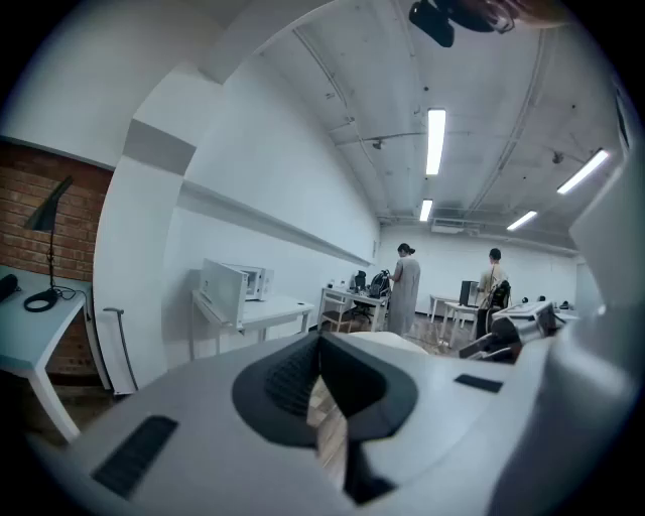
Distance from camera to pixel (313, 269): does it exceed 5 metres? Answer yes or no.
No.
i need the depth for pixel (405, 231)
459.1 centimetres.
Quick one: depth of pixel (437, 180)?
251.7 centimetres.
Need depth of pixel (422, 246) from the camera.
429.6 centimetres.
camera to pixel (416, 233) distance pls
442.0 centimetres.
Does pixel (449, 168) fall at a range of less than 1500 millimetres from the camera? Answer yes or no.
No.
